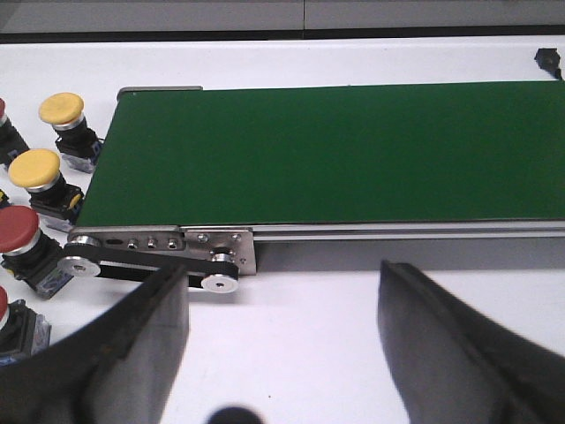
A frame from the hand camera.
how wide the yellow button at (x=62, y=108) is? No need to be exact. 4 centimetres
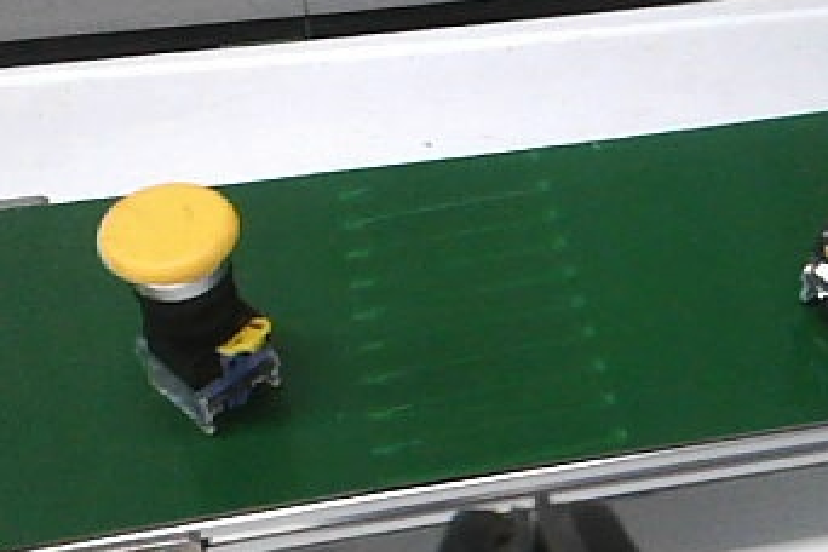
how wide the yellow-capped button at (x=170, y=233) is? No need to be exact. 4 centimetres
